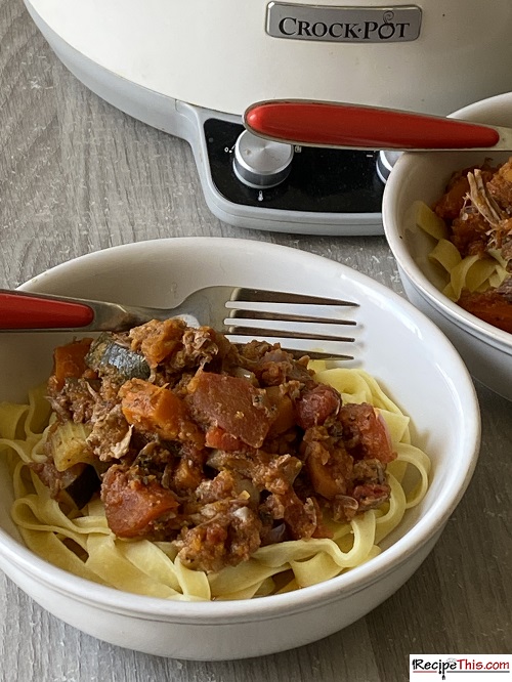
Question: How wide do my fingers need to spread to hold the chunk of carrot near (158,412)? (in inches) Digits only.
Answer: 0.7

Question: What's the real length of the diced zucchini near (117,358), longest dimension? (in inches) Digits only.
Answer: 0.9

Question: Can you estimate how long the chunk of carrot near (158,412) is? (in inches) Digits only.
Answer: 1.3

Question: What is the distance between the camera and the chunk of carrot near (158,412)? (in inches) Digits only.
Answer: 20.1

